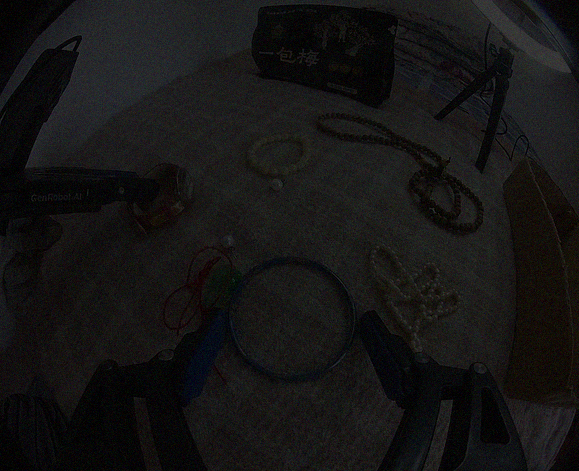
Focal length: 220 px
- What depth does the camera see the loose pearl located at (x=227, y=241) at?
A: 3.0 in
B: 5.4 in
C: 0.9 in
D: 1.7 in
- B
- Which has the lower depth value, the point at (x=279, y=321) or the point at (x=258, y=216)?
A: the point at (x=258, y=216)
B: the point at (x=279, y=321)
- B
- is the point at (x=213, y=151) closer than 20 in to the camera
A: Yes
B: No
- A
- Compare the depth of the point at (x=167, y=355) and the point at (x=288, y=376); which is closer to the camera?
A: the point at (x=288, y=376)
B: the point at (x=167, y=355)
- B
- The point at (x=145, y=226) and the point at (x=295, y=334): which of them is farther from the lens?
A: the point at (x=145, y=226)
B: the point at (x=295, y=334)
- A
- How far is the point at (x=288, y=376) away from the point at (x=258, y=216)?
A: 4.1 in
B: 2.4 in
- A
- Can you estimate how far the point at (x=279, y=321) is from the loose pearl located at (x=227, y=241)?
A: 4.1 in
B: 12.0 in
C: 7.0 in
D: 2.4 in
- D
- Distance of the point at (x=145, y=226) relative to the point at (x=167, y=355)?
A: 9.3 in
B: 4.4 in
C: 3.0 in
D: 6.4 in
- B
